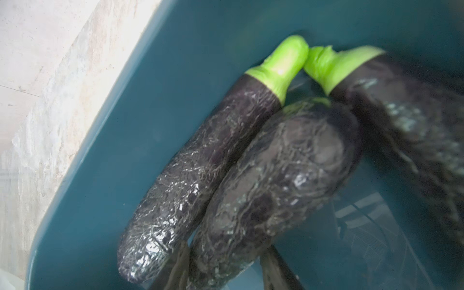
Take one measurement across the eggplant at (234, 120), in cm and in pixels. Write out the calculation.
Actual size ~ 17.1 cm
Edge pixels: (123, 277), (295, 35)
Size in pixels = sqrt((295 - 123)**2 + (277 - 35)**2) = 297 px
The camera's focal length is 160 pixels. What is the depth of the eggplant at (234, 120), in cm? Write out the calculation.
Distance from the camera = focal length * actual size / size in pixels = 160 * 17.1 / 297 = 9.2 cm
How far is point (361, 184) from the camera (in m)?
0.09
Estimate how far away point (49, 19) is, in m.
0.24
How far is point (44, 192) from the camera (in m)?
0.29
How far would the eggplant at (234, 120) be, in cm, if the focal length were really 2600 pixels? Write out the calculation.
Distance from the camera = focal length * actual size / size in pixels = 2600 * 17.1 / 297 = 149.7 cm
